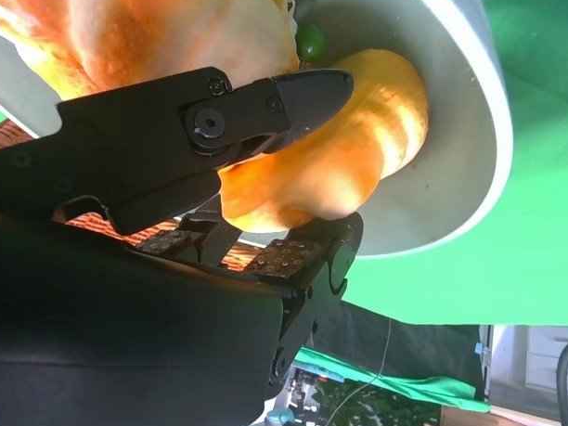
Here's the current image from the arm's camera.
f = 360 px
### What's the camera depth reading for the spot at (537, 183)? Round it. Answer in a sentence.
The distance between the lens and the spot at (537, 183) is 9 in.

### In three-dimensional space, how far apart are the spot at (384, 324) and the spot at (371, 346)? Round it. Answer in a sentence.
The direct distance between the spot at (384, 324) and the spot at (371, 346) works out to 3 in.

### Depth of the spot at (384, 324) from the viewer? Round it. Answer in a sentence.
Seen from the camera, the spot at (384, 324) lies at a depth of 42 in.

### How far from the camera would you say the spot at (371, 346) is? Round it. Answer in a sentence.
The distance between the camera and the spot at (371, 346) comes out to 40 in.

### Estimate how far from the lens the spot at (557, 10) is. Round it. Answer in a sentence.
The camera sees the spot at (557, 10) at a depth of 5 in.

